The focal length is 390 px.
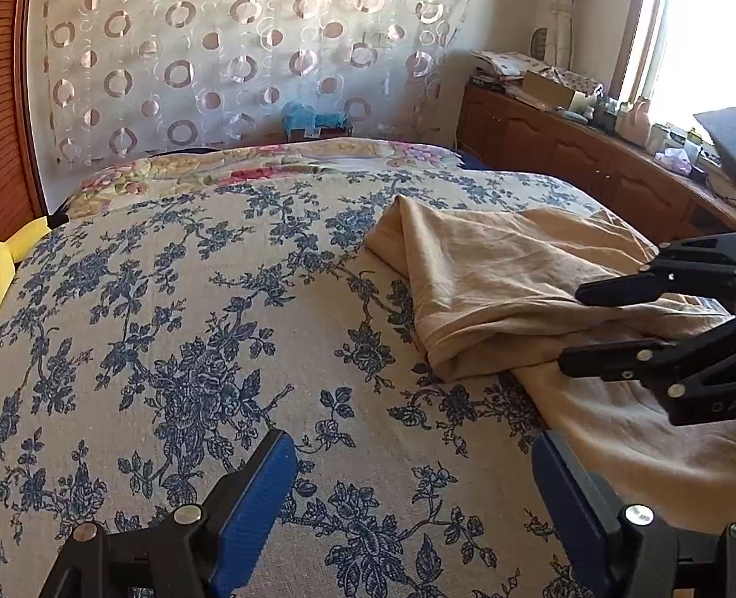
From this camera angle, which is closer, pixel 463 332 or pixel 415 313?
pixel 463 332

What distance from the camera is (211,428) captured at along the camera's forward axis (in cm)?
16.6

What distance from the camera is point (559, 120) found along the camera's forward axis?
59.39 inches

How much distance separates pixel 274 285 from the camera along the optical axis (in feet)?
0.82

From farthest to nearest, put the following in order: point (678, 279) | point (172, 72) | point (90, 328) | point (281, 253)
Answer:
1. point (172, 72)
2. point (281, 253)
3. point (90, 328)
4. point (678, 279)

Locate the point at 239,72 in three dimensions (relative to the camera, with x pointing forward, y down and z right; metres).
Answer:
(1.667, -1.152, -0.674)

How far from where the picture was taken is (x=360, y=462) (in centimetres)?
16.1

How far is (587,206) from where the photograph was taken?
44.9 centimetres

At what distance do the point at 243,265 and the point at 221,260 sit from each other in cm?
1.9

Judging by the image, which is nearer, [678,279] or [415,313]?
[678,279]

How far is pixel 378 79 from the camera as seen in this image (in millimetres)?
1910

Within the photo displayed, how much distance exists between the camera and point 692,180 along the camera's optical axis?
110.3 centimetres

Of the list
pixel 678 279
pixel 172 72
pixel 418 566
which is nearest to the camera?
pixel 418 566

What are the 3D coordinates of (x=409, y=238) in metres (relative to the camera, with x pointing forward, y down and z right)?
(0.258, -0.040, 0.027)

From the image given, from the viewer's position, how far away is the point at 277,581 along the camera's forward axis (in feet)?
0.38

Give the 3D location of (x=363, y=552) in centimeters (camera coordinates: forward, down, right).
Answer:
(12.9, 9.7, -0.4)

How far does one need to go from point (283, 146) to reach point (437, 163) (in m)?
0.56

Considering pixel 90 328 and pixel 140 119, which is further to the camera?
pixel 140 119

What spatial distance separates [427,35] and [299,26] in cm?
68.9

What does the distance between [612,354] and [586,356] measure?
0.01 m

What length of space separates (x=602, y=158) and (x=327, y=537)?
5.547ft

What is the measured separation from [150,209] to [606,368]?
388 millimetres

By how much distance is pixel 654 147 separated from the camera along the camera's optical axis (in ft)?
4.22
